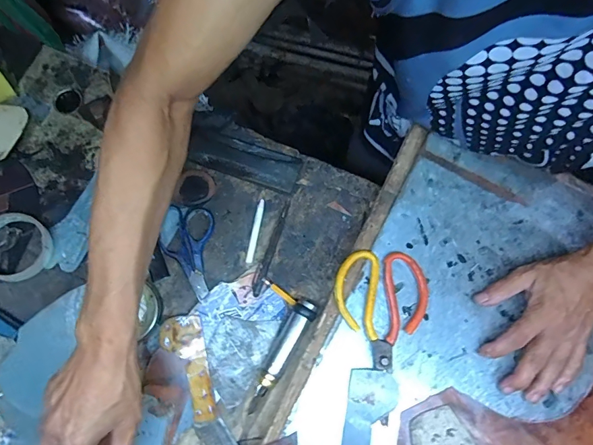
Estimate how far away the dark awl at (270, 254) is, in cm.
47.9
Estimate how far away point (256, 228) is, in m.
0.48
